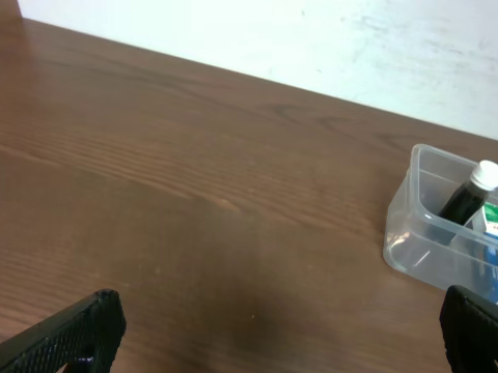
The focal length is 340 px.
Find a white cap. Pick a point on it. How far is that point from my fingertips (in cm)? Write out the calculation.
Where the fingertips would meet: at (270, 306), depth ≈ 9.5 cm
White cap: at (487, 177), depth ≈ 36.0 cm
Ahead = object depth − fingertip depth = 36.0 − 9.5 = 26.5 cm
Right of the fingertips ≈ 23.1 cm
Down from the fingertips ≈ -4.4 cm
Total distance = √(ahead² + right² + down²) = √(26.5² + 23.1² + (-4.4)²) = 35.4 cm
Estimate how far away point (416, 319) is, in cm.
34.8
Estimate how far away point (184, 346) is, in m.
0.284
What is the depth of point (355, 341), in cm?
31.8
